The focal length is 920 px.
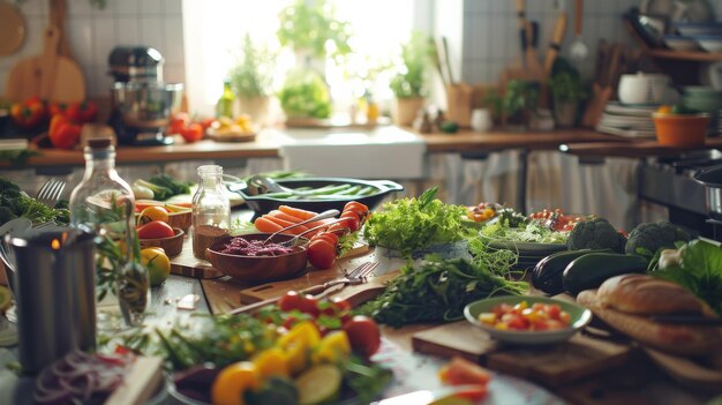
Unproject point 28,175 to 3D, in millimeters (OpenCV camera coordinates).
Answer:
(-1555, -124, 4320)

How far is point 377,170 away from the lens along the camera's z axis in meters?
4.64

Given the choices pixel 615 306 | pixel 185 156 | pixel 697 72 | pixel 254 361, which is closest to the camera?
pixel 254 361

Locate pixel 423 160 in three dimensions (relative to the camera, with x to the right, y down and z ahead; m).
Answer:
(0.32, -0.21, 4.69)

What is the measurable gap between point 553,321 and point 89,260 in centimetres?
81

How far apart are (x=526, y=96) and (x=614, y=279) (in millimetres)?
3482

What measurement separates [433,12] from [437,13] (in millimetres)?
62

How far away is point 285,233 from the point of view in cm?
237

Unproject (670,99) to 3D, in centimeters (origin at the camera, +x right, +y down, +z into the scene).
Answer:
(163, -54, 486)

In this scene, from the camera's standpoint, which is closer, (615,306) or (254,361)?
(254,361)

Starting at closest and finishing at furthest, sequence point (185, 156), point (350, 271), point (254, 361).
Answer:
point (254, 361)
point (350, 271)
point (185, 156)

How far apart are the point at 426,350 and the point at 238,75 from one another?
3749mm

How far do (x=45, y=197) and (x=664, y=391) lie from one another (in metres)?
2.09

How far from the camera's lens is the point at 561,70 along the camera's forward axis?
17.3 ft

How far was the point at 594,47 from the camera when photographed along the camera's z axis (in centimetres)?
548

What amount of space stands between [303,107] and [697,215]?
2226 mm

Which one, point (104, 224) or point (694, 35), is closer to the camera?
point (104, 224)

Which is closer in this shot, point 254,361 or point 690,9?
point 254,361

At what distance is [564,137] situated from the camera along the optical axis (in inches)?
189

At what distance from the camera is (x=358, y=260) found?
2371mm

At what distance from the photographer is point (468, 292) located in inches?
74.8

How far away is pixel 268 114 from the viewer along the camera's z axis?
17.5 ft

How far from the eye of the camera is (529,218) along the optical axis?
102 inches
